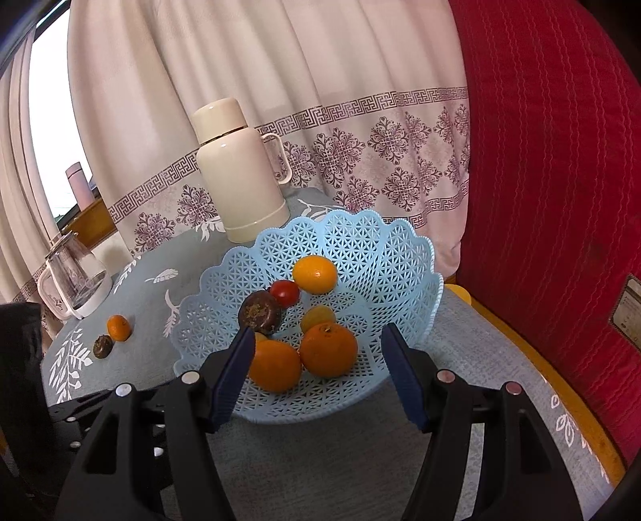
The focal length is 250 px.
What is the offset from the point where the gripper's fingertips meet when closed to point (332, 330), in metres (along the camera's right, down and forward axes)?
(0.008, 0.007, 0.029)

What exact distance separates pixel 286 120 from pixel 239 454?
0.67m

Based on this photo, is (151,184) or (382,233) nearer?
(382,233)

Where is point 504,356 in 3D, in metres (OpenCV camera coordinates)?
(0.128, 0.064, 0.125)

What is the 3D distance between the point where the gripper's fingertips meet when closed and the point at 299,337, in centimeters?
7.9

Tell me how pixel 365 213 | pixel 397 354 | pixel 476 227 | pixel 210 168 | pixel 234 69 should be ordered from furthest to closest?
pixel 476 227, pixel 234 69, pixel 210 168, pixel 365 213, pixel 397 354

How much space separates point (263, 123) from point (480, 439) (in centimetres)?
69.4

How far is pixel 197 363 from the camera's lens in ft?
0.52

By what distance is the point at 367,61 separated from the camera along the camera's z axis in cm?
51.2

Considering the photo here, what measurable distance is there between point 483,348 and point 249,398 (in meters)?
0.16

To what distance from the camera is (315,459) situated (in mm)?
112

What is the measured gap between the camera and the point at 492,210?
770 mm

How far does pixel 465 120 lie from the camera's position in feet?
2.34

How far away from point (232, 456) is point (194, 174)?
60.5 centimetres

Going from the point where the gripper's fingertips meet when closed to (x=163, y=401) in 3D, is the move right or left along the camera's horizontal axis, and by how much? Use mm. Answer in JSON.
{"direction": "left", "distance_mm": 54}

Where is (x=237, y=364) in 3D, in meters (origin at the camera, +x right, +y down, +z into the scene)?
(-0.033, 0.041, 0.091)

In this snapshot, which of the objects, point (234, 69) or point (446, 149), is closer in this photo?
point (234, 69)

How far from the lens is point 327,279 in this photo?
0.23 meters

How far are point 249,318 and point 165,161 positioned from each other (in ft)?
1.80

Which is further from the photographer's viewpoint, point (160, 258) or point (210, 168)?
point (160, 258)

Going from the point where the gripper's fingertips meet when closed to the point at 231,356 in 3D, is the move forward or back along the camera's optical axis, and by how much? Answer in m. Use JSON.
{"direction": "back", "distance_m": 0.040}

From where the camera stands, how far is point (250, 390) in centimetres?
15.5

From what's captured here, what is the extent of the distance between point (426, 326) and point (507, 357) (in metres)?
0.08

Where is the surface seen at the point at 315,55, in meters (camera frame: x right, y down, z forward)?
(-0.009, -0.574, 0.500)

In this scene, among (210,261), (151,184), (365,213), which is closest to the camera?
(365,213)

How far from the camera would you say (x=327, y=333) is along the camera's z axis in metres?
0.16

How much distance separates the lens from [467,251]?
964 mm
